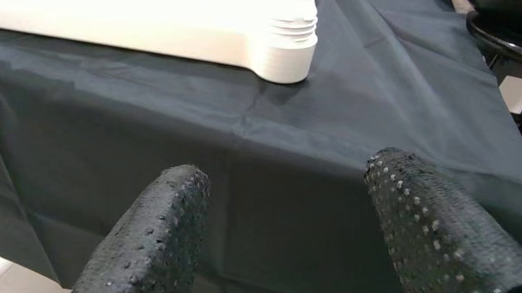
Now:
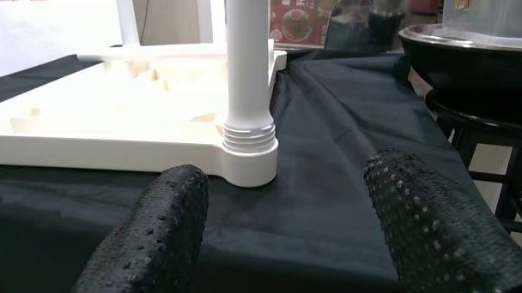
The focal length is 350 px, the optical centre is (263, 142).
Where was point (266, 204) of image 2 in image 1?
[293, 100]
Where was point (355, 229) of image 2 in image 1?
[384, 135]
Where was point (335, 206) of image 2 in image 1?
[364, 111]
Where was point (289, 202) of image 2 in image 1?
[317, 101]
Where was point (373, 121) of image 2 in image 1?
[407, 33]
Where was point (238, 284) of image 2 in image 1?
[256, 175]
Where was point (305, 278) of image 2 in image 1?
[327, 175]
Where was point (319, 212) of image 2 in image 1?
[348, 115]
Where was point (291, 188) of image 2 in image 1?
[319, 87]
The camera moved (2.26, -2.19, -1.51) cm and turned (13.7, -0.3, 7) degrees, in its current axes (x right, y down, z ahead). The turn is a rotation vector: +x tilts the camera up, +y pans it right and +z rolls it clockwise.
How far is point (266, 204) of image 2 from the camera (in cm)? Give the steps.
Match in image 1: (293, 100)
Lens distortion: small
Without the rotation = (293, 100) rotated by (-13.7, 0.3, -7) degrees = (295, 180)
Shift in x = 295 - 266 = 29 px
Pixels from centre = 295 - 263 = 32 px
Depth = (focal length * move right - pixels from centre * move ahead) / shift = (350 * 2.26 - 32 * (-1.51)) / 29 = (791 - (-48.32)) / 29 = 839.32 / 29 = 28.9 cm
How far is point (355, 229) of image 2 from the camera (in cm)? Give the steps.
Match in image 1: (384, 135)
Lens distortion: small
Without the rotation = (384, 135) rotated by (-13.7, 0.3, -7) degrees = (392, 204)
Shift in x = 392 - 355 = 37 px
Pixels from centre = 392 - 263 = 129 px
Depth = (focal length * move right - pixels from centre * move ahead) / shift = (350 * 2.26 - 129 * (-1.51)) / 37 = (791 - (-194.79)) / 37 = 985.79 / 37 = 26.6 cm
